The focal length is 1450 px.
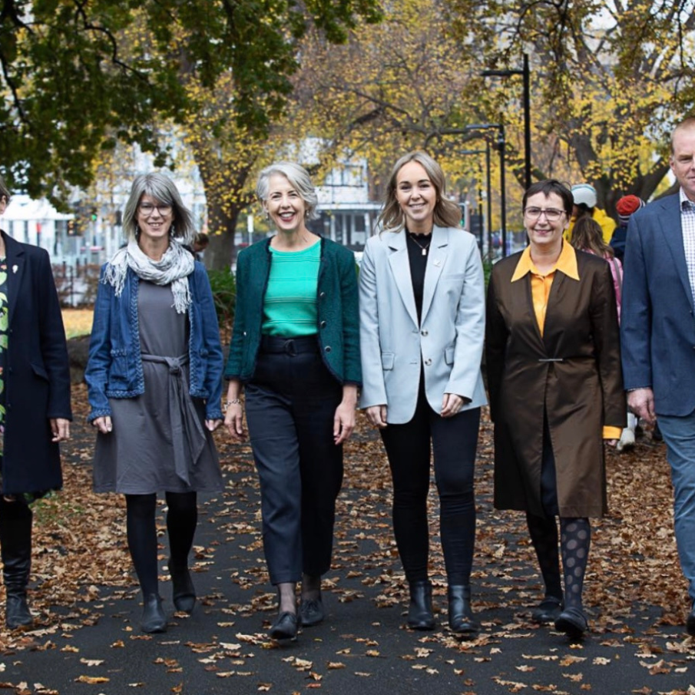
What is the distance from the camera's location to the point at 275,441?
6624 millimetres

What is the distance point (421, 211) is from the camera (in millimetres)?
6631

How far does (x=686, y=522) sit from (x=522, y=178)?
111ft

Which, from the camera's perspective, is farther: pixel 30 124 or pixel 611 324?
pixel 30 124

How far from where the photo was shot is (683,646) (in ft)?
20.0

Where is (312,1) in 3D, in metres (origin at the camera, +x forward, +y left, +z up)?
(19.06, 0.46, 4.55)

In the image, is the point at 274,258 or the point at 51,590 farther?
the point at 51,590

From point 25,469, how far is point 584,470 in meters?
2.59

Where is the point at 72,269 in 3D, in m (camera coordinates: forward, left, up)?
(45.43, 8.64, 2.46)

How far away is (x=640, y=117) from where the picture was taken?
32553 millimetres

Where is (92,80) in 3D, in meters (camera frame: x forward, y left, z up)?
(19.82, 3.49, 3.66)

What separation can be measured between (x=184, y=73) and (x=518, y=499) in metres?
30.7

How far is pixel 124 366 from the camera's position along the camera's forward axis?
6.79 meters

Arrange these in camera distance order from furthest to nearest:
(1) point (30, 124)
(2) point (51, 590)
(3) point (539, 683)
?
(1) point (30, 124) > (2) point (51, 590) > (3) point (539, 683)

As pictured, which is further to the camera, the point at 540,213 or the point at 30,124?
the point at 30,124

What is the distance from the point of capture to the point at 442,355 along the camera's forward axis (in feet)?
21.6

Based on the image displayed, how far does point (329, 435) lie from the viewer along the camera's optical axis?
6.71 meters

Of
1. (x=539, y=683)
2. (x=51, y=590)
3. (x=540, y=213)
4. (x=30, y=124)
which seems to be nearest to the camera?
(x=539, y=683)

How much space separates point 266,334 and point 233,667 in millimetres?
1543

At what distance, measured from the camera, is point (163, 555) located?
910 cm

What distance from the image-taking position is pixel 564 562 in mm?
6433

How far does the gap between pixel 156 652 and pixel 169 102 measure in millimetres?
14889

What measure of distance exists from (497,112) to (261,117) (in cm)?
388
